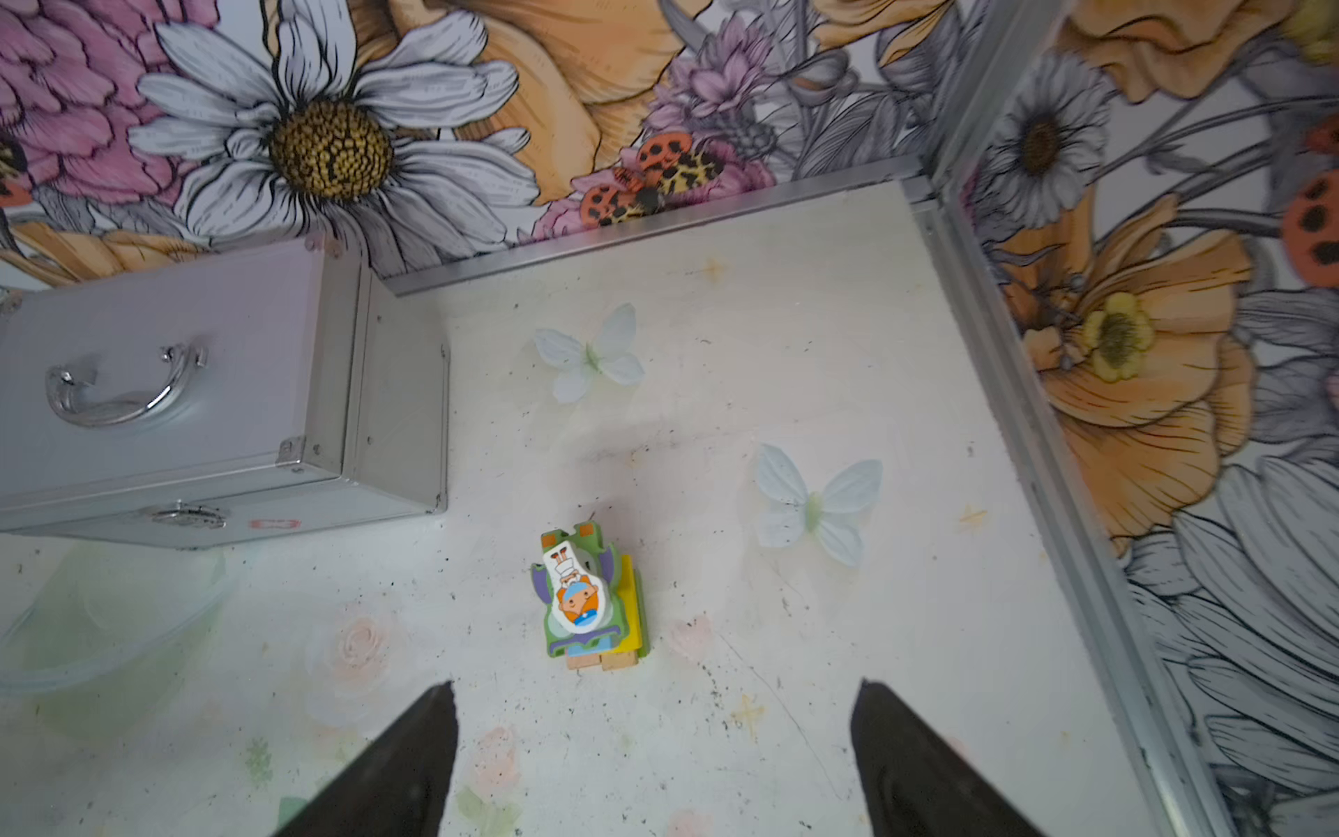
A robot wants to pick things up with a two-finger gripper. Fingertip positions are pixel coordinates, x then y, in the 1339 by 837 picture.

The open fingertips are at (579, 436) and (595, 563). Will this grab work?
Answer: No

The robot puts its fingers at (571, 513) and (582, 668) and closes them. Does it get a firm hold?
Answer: Yes

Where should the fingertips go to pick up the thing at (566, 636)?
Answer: [[525, 600], [640, 578]]

